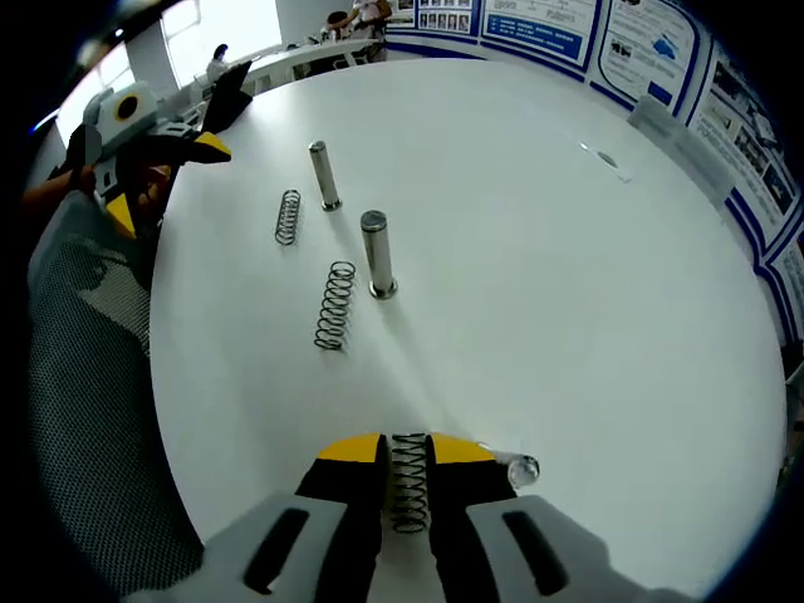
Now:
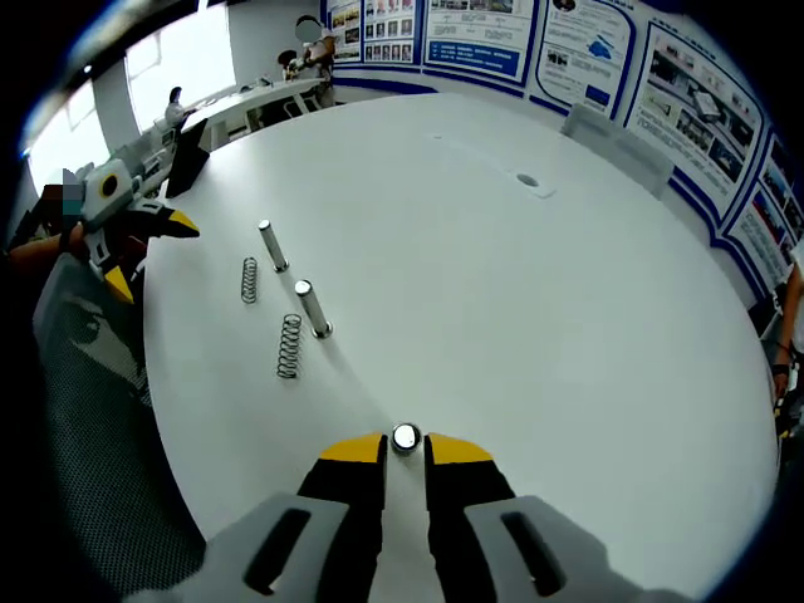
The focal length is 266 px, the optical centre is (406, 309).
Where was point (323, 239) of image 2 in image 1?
[387, 179]
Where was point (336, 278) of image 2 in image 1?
[403, 225]
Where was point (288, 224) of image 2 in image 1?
[341, 163]
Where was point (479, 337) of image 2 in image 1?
[574, 323]
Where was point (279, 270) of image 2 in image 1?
[329, 208]
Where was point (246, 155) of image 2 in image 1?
[294, 99]
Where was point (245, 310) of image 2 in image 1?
[280, 254]
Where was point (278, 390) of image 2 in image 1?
[315, 362]
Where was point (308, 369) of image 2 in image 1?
[359, 338]
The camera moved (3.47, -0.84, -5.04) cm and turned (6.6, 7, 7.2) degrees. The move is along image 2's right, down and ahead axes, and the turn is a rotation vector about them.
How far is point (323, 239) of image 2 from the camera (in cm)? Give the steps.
Match in image 1: (387, 179)
Lens distortion: too large to triangulate
Estimated depth ≈ 27.4 cm
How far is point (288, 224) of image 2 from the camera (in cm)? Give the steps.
Match in image 1: (341, 163)
Lens distortion: too large to triangulate
Estimated depth ≈ 28.9 cm
